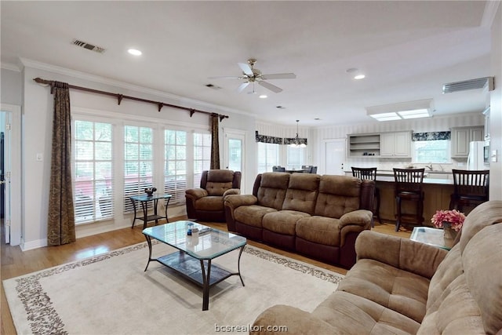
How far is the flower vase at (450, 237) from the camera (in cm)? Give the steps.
Edges: (449, 227), (450, 248)
Real span ≈ 18.1 cm
Span in pixels = √((450 - 449)² + (248 - 227)²) = 21 px
Focal length ≈ 240 px
Distance from the camera = focal length · real span / span in pixels = 240 · 18.1 / 21 = 206.9 cm
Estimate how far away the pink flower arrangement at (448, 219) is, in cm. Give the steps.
Edges: (432, 217), (464, 222)
Real span ≈ 27.6 cm
Span in pixels = √((464 - 432)² + (222 - 217)²) = 32 px
Distance from the camera = focal length · real span / span in pixels = 240 · 27.6 / 32 = 207.0 cm
